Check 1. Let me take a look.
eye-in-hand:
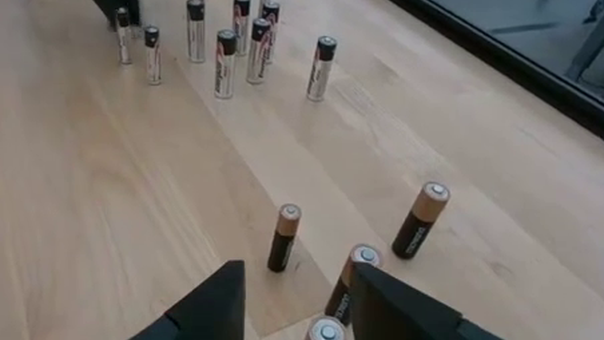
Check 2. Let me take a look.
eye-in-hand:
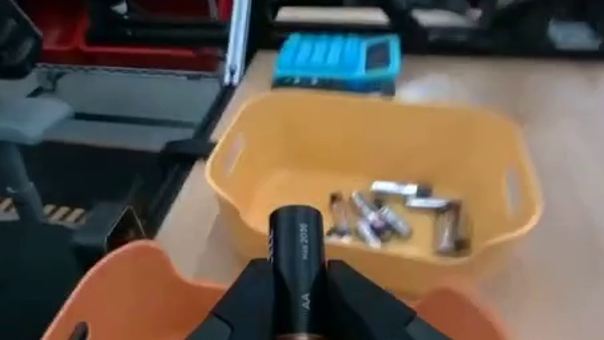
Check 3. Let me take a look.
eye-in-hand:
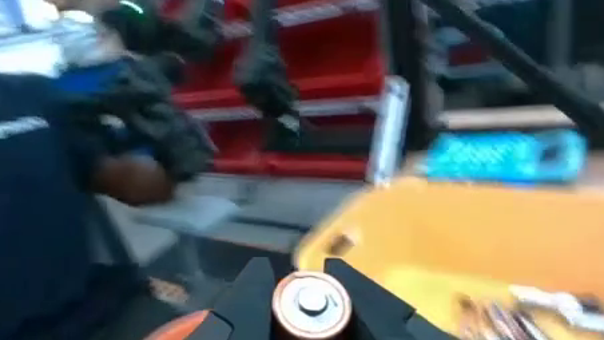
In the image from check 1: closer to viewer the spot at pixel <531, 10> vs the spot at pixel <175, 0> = The spot at pixel <175, 0>.
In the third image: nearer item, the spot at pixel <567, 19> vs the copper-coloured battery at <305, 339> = The copper-coloured battery at <305, 339>.
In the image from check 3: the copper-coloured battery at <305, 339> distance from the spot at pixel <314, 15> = 121.7 centimetres.
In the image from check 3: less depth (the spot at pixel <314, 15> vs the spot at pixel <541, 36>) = The spot at pixel <314, 15>.
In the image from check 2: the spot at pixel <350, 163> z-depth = 37.8 centimetres.
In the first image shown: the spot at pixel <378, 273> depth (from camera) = 10.0 centimetres.
